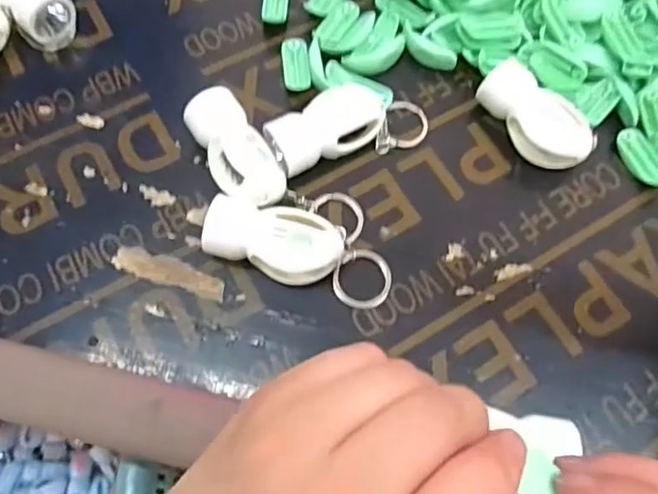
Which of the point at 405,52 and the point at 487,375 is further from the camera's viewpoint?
the point at 405,52

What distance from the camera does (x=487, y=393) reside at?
278 millimetres

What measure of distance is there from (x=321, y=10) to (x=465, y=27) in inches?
3.50

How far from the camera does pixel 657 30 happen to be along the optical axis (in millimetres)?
334

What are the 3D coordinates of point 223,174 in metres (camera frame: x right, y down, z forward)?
(-0.054, -0.037, 0.294)

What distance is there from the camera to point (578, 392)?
0.279m

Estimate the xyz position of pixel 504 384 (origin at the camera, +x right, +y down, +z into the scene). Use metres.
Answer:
(0.085, 0.066, 0.279)

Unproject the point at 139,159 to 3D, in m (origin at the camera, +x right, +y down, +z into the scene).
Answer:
(-0.105, -0.048, 0.315)

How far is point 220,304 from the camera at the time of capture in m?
0.290

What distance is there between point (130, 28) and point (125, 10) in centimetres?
1.5

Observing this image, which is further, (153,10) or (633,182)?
(153,10)

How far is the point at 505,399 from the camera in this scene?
27.6cm

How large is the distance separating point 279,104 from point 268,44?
0.045 metres

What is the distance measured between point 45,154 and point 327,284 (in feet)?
0.565

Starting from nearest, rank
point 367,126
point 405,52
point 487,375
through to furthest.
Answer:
point 487,375 → point 367,126 → point 405,52

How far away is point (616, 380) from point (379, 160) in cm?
16.4

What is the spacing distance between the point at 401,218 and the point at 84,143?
182mm

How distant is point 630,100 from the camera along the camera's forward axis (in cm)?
32.3

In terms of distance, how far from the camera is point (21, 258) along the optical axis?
295 millimetres

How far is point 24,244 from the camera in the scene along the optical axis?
29.9 cm

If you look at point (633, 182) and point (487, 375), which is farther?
point (633, 182)

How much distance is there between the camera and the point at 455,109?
0.333m

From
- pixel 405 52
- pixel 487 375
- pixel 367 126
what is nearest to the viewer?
pixel 487 375
